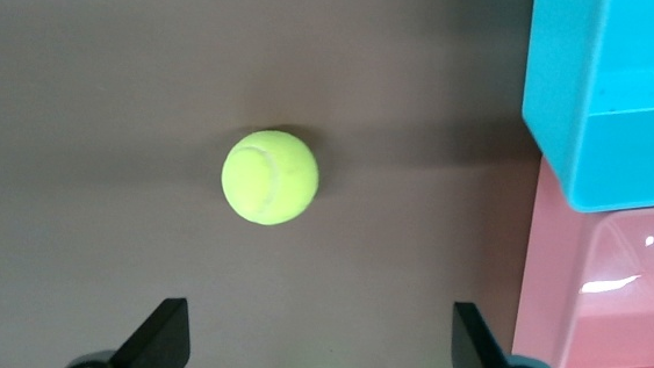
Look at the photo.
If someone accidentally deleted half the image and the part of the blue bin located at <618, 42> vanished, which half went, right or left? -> right
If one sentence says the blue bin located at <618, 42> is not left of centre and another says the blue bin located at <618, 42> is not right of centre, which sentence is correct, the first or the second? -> the first
